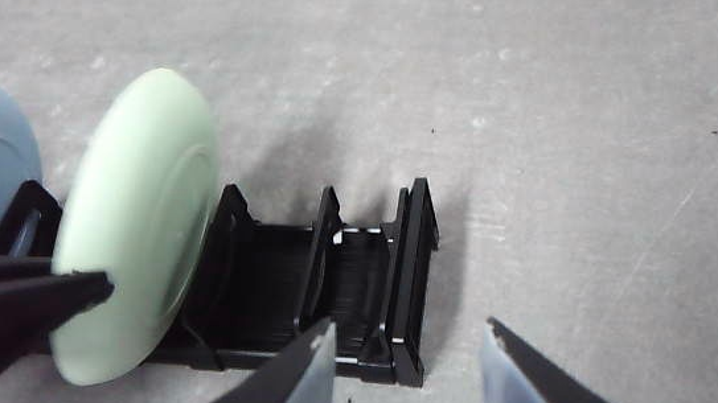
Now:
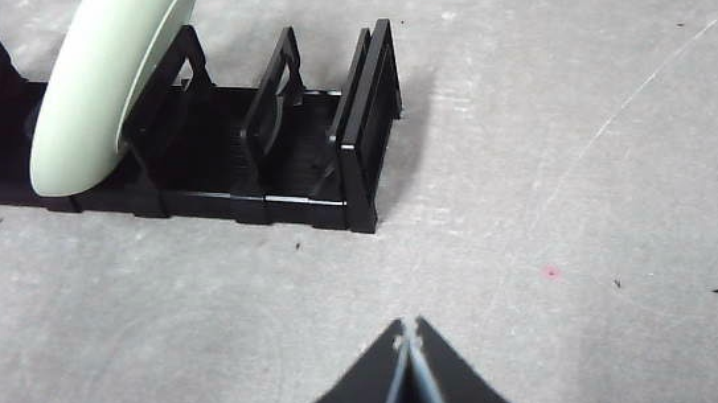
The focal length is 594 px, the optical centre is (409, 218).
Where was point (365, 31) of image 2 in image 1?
[404, 191]
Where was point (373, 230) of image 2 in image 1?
[421, 384]
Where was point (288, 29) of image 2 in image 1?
[329, 189]
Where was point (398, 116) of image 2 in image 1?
[436, 248]
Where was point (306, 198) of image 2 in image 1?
[355, 359]
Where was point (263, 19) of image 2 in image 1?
[295, 129]
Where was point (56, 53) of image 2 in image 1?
hidden
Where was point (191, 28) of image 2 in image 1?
[232, 187]
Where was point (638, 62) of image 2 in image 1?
[672, 180]
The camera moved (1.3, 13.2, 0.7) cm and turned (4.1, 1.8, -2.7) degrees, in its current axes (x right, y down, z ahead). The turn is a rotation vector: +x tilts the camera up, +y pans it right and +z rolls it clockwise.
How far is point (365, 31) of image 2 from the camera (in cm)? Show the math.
Match in image 1: (404, 191)
Lens distortion: small
Corrected for the turn = (404, 191) rotated by (-4.1, -1.8, 2.7) degrees = (386, 233)
Shift in y = 233 - 31 = 202 px
Pixels from centre = 233 - 218 = 15 px
Depth = (focal length · move down - pixels from centre · move ahead) / shift = (594 · 13.2 - 15 · 0.7) / 202 = (7840.8 - 10.5) / 202 = 7830.3 / 202 = 38.8 cm
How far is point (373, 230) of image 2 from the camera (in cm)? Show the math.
Match in image 1: (421, 384)
Lens distortion: small
Corrected for the turn = (421, 384) rotated by (-4.1, -1.8, 2.7) degrees = (393, 431)
Shift in y = 431 - 230 = 201 px
Pixels from centre = 431 - 218 = 213 px
Depth = (focal length · move down - pixels from centre · move ahead) / shift = (594 · 13.2 - 213 · 0.7) / 201 = (7840.8 - 149.1) / 201 = 7691.7 / 201 = 38.3 cm
